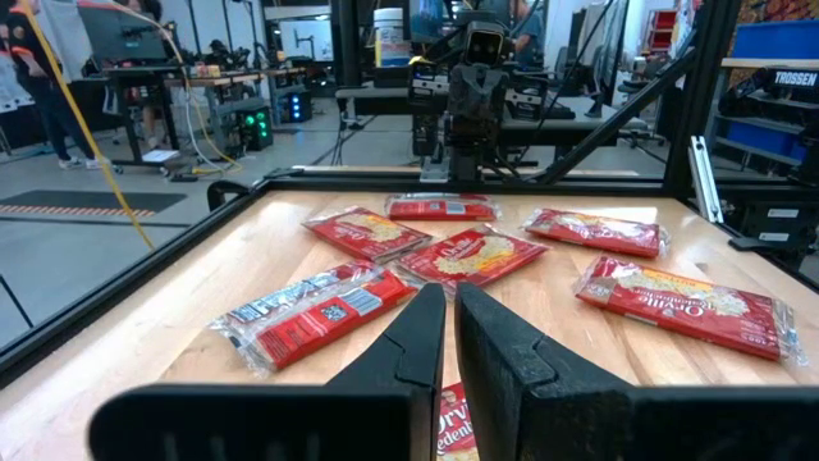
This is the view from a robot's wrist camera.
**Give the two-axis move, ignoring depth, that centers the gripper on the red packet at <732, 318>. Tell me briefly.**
Translate 276 millimetres to the right and 141 millimetres down.

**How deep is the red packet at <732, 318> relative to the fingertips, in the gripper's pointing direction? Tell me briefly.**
Approx. 225 millimetres.

